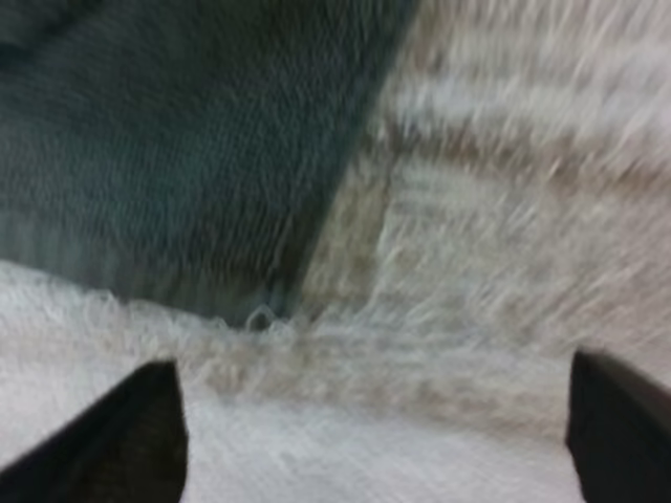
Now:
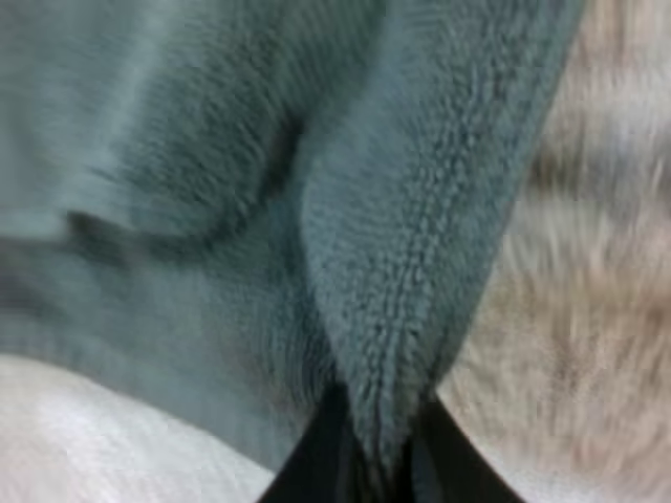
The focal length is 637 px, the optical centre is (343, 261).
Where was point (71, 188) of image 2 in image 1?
out of view
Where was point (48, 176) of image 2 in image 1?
out of view
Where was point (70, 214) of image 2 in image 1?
out of view
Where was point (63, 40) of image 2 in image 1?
out of view
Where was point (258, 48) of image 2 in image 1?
out of view
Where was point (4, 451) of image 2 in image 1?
out of view
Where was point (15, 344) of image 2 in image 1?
out of view
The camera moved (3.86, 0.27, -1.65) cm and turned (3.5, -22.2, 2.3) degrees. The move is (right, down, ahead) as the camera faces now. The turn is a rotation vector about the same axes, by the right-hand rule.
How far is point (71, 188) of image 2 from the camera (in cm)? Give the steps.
Same point in image 1: out of view, so can't triangulate
Estimated depth: about 15.7 cm
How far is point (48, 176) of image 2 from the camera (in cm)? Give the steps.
Same point in image 1: out of view, so can't triangulate
Estimated depth: about 16.2 cm
